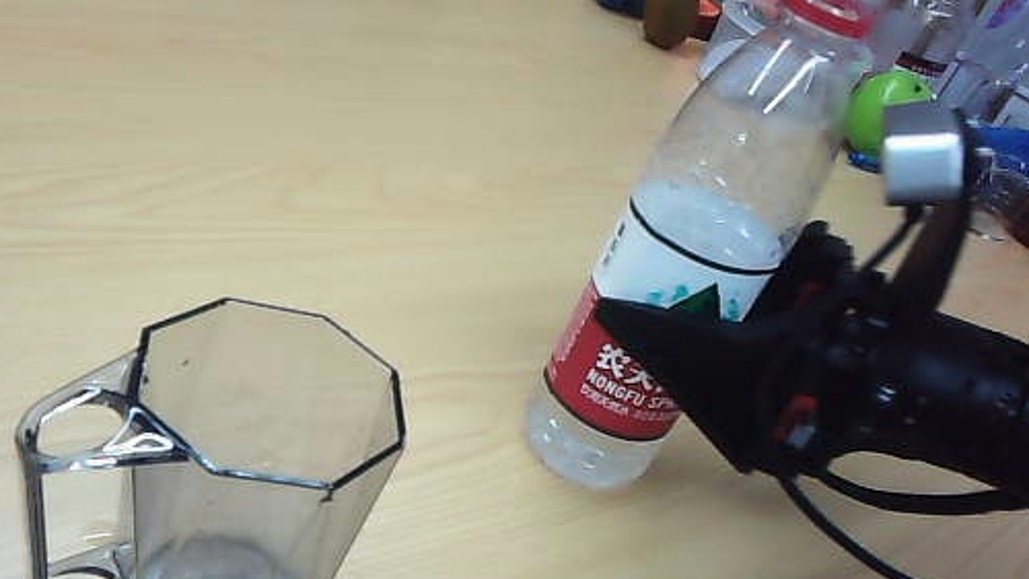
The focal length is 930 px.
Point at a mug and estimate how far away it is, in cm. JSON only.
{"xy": [250, 489], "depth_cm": 24.8}
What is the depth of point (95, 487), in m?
0.363
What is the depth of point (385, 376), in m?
0.297
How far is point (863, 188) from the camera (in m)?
0.916
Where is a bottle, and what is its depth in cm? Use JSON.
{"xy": [713, 159], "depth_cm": 34.7}
